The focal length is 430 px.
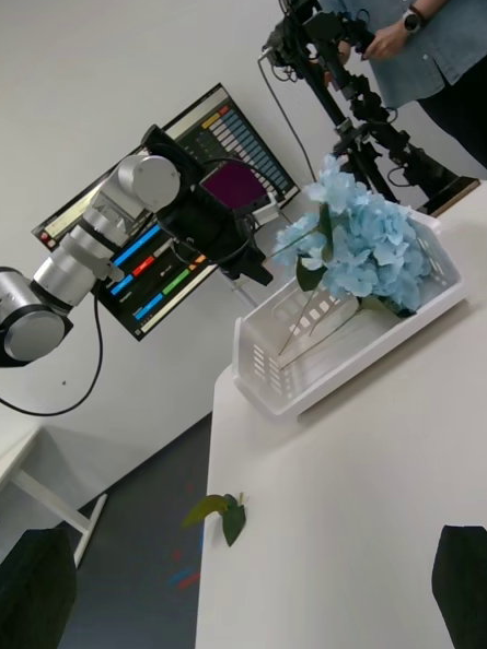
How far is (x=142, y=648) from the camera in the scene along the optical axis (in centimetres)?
166.6

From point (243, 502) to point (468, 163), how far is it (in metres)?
2.381

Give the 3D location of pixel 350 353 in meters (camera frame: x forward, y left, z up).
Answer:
(0.696, -0.173, -0.047)

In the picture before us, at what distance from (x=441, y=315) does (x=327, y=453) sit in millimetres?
258

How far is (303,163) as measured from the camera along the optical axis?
7.625 feet

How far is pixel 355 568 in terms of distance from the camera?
40.7cm

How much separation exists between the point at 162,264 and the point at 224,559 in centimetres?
163.9

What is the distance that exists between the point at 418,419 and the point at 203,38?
2239mm

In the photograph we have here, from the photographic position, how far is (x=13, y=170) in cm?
224.1

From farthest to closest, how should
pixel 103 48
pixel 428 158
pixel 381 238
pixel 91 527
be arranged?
1. pixel 91 527
2. pixel 103 48
3. pixel 428 158
4. pixel 381 238

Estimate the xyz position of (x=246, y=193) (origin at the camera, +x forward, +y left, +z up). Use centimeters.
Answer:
(218.5, -1.7, 66.2)

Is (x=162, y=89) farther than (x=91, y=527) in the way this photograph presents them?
No

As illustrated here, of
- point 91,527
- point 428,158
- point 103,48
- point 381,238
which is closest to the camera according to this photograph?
point 381,238

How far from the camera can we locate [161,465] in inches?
112.46

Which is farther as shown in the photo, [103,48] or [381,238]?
[103,48]

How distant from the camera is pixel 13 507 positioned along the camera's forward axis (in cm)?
293.1

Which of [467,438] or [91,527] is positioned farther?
[91,527]

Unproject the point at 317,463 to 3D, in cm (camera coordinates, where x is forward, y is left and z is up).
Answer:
(56.0, -9.7, -18.3)

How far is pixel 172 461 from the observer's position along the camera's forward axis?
9.120 feet

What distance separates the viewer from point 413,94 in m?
1.327

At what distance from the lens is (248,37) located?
210.6cm

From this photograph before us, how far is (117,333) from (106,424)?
67.5cm

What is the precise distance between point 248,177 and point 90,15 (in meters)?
1.059
